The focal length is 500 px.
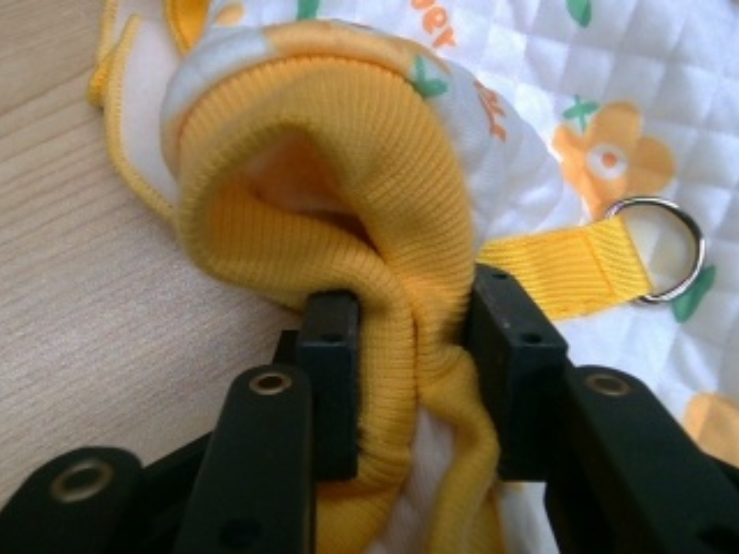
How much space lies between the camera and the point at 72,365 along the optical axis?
3.96 inches

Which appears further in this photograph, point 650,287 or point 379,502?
point 650,287

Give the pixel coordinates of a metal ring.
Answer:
(661, 245)

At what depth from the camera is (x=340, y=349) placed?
7.1 cm

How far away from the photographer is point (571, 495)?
0.067 metres

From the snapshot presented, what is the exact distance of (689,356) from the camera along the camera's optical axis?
108 mm

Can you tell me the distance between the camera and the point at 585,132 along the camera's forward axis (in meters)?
0.118

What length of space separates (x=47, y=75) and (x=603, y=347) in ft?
0.465

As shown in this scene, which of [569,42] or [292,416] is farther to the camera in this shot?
[569,42]

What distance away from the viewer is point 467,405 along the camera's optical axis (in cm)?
8.1

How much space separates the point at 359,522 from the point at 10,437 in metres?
0.070

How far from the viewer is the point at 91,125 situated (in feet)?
0.389

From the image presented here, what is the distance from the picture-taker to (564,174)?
10.7 cm

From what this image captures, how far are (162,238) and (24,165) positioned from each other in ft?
0.122

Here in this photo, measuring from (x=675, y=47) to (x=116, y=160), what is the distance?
0.409ft

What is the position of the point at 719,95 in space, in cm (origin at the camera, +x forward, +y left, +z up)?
(10.6, -7.4, 3.8)

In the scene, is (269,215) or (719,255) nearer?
(269,215)

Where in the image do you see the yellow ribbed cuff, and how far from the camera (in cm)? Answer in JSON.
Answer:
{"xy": [396, 289], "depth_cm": 8.3}

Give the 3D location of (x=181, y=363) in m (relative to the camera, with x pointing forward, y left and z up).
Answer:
(0.103, 0.039, -0.018)
